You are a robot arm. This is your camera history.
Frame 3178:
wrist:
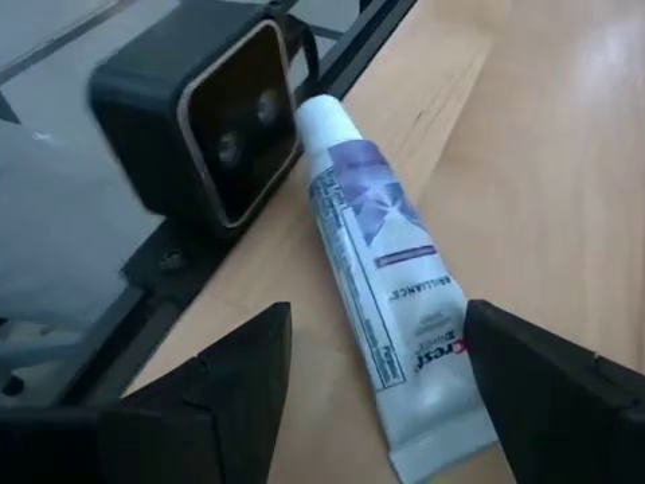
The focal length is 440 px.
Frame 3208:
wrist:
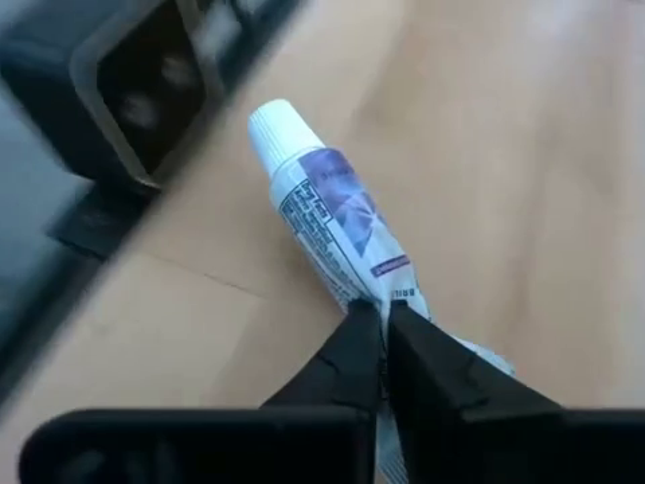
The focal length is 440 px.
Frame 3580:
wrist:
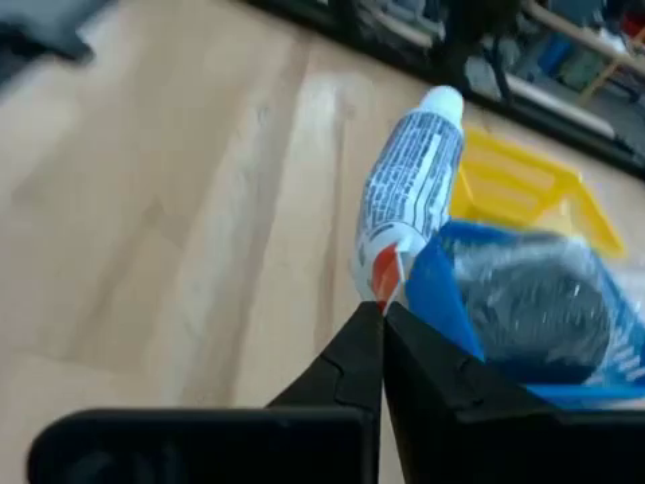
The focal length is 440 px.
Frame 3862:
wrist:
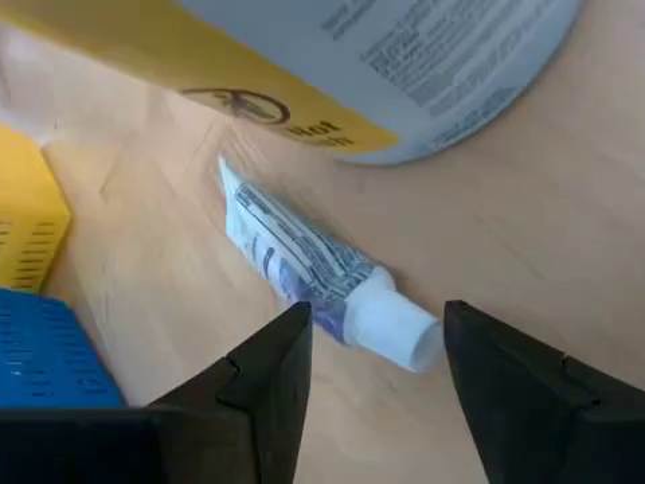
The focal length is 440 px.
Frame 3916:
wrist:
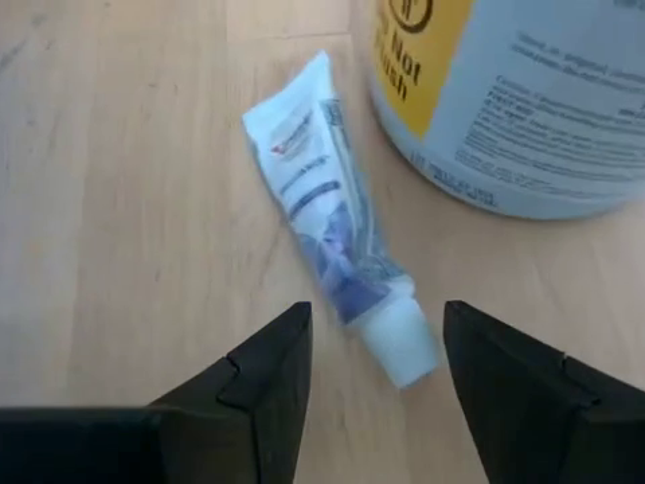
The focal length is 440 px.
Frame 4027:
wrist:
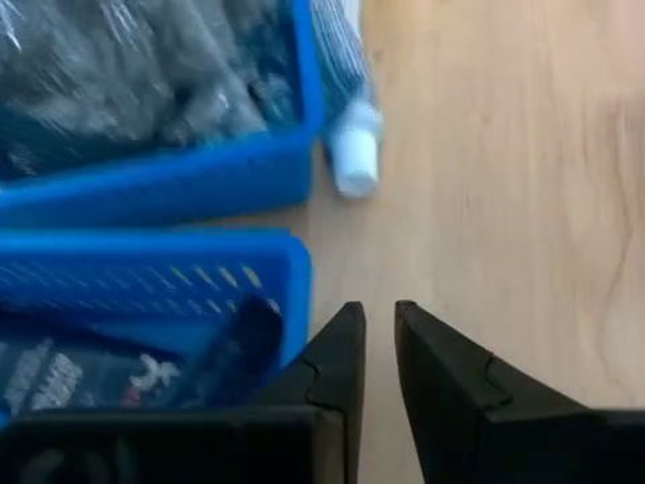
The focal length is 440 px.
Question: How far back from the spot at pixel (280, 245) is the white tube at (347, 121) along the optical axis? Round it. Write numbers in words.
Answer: Five centimetres.

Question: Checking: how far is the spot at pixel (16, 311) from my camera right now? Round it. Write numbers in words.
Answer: Fifteen centimetres.

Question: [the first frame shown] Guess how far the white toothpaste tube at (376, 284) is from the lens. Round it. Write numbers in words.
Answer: Ten centimetres.

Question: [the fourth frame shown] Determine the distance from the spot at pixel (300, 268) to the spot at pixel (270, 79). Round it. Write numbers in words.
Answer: Seven centimetres.

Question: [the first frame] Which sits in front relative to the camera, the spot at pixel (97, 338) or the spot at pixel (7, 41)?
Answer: The spot at pixel (97, 338).

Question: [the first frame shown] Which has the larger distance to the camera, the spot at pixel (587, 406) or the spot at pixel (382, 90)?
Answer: The spot at pixel (382, 90).

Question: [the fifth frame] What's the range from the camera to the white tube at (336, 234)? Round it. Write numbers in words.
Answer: Twelve centimetres.

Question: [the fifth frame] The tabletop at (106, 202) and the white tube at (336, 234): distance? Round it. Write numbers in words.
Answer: Eight centimetres.

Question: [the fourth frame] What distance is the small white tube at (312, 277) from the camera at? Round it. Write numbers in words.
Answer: Fourteen centimetres.

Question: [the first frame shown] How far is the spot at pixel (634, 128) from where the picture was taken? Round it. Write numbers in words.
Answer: Fifteen centimetres.

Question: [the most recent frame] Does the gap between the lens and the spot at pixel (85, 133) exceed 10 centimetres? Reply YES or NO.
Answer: YES.

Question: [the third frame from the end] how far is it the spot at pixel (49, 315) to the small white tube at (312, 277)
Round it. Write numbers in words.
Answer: Nineteen centimetres.

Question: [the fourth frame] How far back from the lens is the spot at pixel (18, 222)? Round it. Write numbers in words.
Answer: Twenty-five centimetres.

